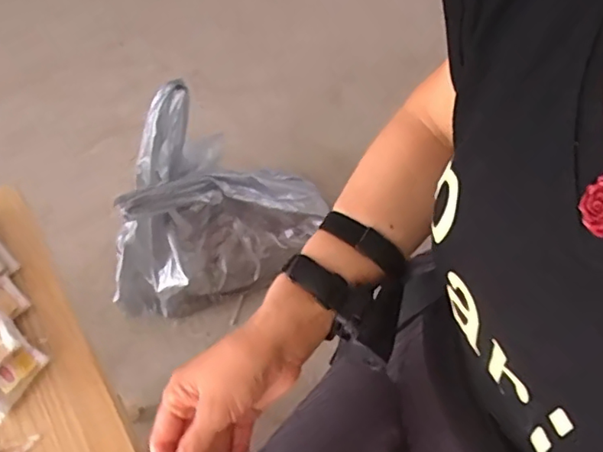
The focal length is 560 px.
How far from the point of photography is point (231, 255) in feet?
3.704

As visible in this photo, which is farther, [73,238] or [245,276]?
[73,238]

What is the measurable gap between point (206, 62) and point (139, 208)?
31.99 inches

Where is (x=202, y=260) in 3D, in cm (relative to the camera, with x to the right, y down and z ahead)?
(-20.2, 7.1, 114.2)

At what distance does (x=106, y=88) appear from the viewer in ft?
5.489

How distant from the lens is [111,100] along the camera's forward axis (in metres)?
1.654

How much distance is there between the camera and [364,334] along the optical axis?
40.4 cm

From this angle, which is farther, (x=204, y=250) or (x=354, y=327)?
(x=204, y=250)

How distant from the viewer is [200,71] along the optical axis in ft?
5.169

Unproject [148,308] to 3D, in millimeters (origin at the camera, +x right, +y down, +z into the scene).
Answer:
(-334, 181, 1229)

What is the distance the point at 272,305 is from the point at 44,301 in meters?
0.412

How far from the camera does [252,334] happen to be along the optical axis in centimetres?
41.0

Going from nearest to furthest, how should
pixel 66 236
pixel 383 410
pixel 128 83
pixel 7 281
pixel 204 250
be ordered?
pixel 383 410 → pixel 7 281 → pixel 204 250 → pixel 66 236 → pixel 128 83

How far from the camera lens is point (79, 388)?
625mm

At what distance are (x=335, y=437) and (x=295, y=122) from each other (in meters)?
1.216

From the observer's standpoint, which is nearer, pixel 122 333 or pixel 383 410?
pixel 383 410

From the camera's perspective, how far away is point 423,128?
43.2 centimetres

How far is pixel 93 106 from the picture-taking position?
1.613m

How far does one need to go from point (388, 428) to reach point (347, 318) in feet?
0.610

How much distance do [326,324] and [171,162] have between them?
0.674 m

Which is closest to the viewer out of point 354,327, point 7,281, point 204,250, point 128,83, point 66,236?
point 354,327

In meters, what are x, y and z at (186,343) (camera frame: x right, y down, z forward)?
(-0.250, 0.256, 1.217)

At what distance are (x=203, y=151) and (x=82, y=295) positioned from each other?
0.562 metres
